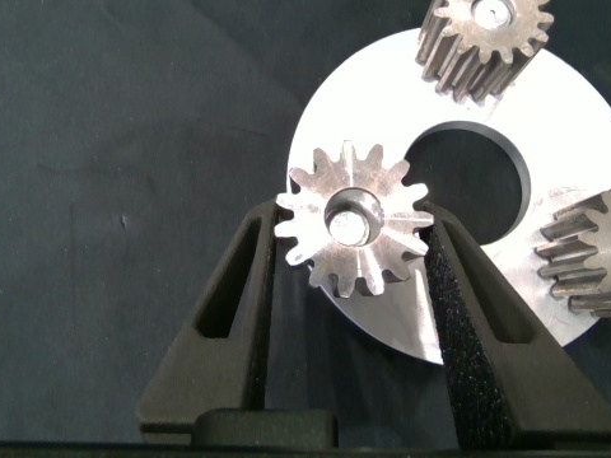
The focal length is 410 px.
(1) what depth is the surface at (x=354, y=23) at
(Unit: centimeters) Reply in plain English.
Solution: The range from the camera to the surface at (x=354, y=23) is 18.7 cm.
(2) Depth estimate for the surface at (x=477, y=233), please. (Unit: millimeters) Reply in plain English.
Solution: From the lens, the surface at (x=477, y=233) is about 164 mm away.
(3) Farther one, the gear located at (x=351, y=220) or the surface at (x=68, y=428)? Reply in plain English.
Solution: Of the gear located at (x=351, y=220) and the surface at (x=68, y=428), the more remote from the camera is the surface at (x=68, y=428).
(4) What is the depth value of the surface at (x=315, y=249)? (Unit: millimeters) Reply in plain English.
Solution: The surface at (x=315, y=249) sits 103 mm from the camera.
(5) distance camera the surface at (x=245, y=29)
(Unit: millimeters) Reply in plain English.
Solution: The depth of the surface at (x=245, y=29) is 186 mm.
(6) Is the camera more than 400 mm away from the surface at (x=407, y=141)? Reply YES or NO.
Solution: NO
